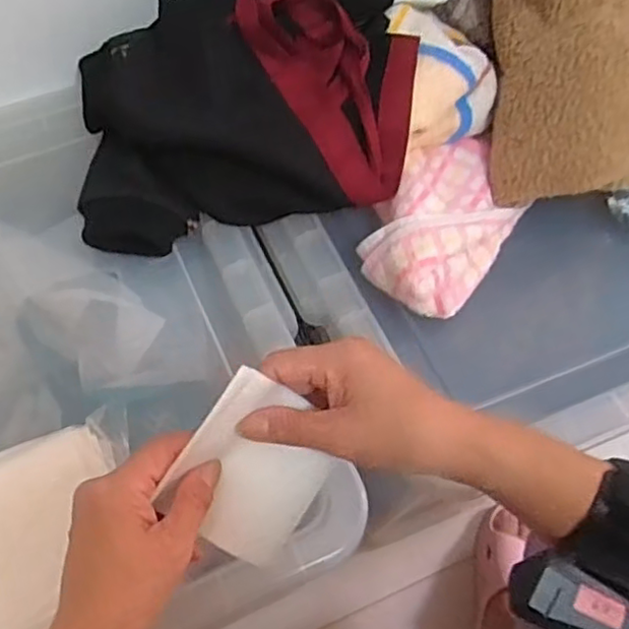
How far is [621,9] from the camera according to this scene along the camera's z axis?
1.703ft

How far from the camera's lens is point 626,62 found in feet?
1.660

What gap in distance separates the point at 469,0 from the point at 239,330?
0.350 m

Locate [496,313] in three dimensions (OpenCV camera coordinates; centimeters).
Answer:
(19.2, 0.0, 72.6)

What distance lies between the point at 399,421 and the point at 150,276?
27.9 cm

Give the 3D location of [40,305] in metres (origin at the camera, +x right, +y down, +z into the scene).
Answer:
(-0.223, -0.007, 0.521)

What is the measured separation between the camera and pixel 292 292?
0.562m

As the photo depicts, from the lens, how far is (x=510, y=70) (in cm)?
54.9

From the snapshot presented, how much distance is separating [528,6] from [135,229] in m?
0.351

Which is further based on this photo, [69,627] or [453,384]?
[453,384]

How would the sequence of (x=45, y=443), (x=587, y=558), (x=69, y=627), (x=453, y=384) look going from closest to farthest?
(x=69, y=627)
(x=587, y=558)
(x=45, y=443)
(x=453, y=384)

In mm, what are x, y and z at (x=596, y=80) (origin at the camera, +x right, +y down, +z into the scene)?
(203, -169, 505)

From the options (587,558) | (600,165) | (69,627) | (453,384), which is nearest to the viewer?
(69,627)

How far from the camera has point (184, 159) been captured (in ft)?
1.747

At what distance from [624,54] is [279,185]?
0.264 metres

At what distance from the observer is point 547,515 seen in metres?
0.343

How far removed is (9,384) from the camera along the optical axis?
0.511 meters

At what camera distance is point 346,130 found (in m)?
0.509

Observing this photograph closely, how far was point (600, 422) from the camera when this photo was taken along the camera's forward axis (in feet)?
1.668

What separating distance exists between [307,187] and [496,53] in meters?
0.203

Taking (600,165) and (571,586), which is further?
(600,165)

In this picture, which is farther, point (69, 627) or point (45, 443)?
point (45, 443)

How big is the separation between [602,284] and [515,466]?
0.361 meters
